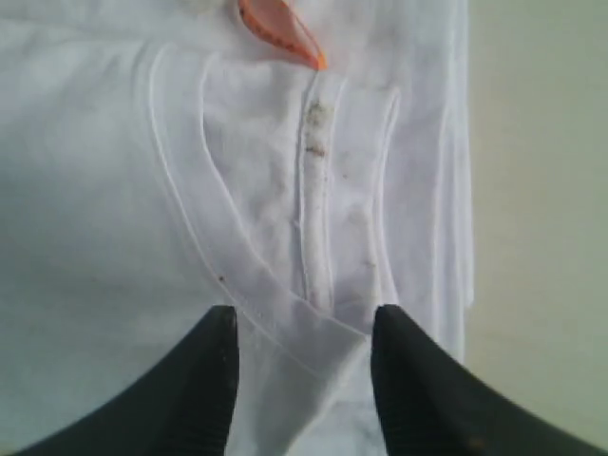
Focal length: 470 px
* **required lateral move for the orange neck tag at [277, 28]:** Left
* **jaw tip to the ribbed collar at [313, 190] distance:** 7.3 centimetres
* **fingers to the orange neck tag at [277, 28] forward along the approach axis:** 10.2 centimetres
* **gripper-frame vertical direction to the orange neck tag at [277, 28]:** Up
